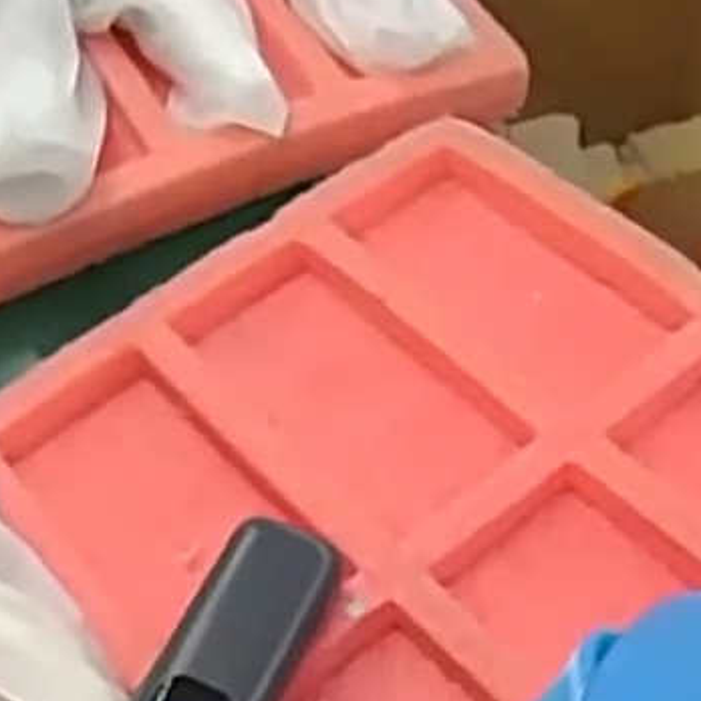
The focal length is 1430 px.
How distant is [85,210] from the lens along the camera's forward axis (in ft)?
1.979

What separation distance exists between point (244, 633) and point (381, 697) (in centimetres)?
5.9

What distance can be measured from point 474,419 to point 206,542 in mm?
108

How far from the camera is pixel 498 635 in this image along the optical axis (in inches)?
18.22

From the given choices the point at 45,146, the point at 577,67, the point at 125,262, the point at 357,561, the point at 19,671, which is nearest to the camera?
the point at 19,671

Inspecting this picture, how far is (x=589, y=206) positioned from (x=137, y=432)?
0.202 meters

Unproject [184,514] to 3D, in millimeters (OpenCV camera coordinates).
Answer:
(-60, 59, 519)

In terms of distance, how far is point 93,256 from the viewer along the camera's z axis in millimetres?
622

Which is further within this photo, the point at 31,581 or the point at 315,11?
the point at 315,11

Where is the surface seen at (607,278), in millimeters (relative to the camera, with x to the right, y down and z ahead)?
(103, -29, 573)

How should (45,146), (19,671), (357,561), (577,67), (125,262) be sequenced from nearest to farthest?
(19,671)
(357,561)
(45,146)
(125,262)
(577,67)

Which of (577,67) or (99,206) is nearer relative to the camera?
(99,206)

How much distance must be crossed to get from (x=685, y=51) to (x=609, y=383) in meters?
1.023

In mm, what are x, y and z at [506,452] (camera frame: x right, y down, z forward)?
(56, 37, 516)

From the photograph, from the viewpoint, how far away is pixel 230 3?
0.639 metres

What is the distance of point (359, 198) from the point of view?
1.961 ft

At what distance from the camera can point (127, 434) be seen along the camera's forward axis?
1.777 ft

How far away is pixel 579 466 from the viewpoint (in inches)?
19.78

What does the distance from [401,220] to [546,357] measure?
95 mm

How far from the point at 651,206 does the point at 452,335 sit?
1.343 ft

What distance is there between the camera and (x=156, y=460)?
21.01 inches

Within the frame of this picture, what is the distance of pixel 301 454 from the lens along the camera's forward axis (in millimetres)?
520

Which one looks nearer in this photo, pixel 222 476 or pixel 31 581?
pixel 31 581
